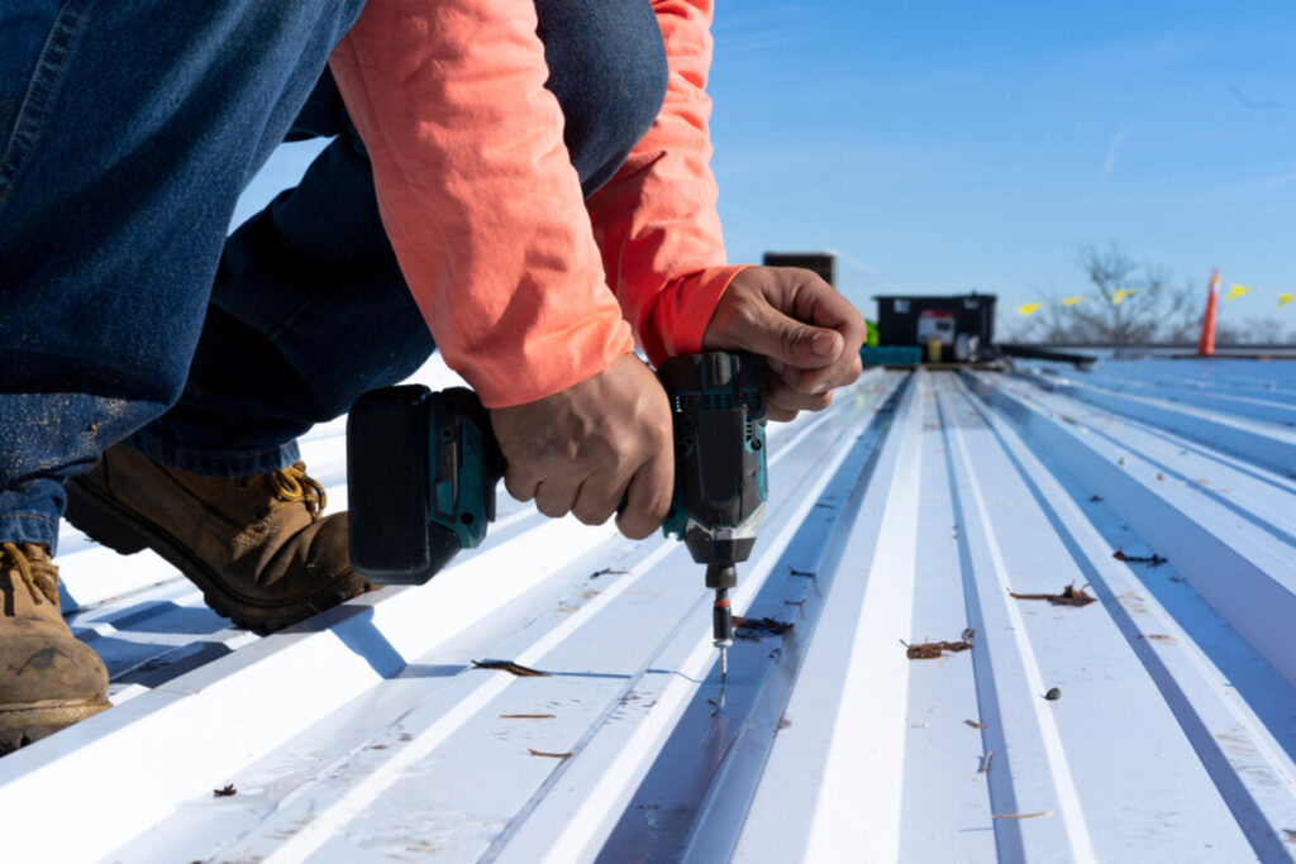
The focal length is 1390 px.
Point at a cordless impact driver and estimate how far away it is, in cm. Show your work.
Position in the image: (463, 468)
Edges: (349, 483), (762, 464)
Size in pixels = √((762 - 349)² + (483 - 464)²) = 413 px
True size ≈ 26.7 cm
Depth = focal length × true size / size in pixels = 1390 × 26.7 / 413 = 89.9 cm
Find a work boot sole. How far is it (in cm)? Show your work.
Position in the image: (187, 563)
Edges: (68, 504), (310, 615)
Size in pixels = √((310 - 68)² + (615 - 504)²) = 266 px
True size ≈ 19.7 cm
Depth = focal length × true size / size in pixels = 1390 × 19.7 / 266 = 102.9 cm
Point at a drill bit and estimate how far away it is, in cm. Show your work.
Position in the image: (722, 629)
Edges: (720, 588), (723, 686)
Size in pixels = √((723 - 720)² + (686 - 588)²) = 98 px
True size ≈ 6.4 cm
Depth = focal length × true size / size in pixels = 1390 × 6.4 / 98 = 90.8 cm
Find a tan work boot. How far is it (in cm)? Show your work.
Position in the image: (224, 535)
Edges: (68, 481), (367, 585)
Size in pixels = √((367 - 68)² + (585 - 481)²) = 317 px
True size ≈ 23.3 cm
Depth = focal length × true size / size in pixels = 1390 × 23.3 / 317 = 102.2 cm
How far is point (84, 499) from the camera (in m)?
1.029
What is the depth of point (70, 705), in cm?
80.3
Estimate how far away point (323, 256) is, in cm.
106.3
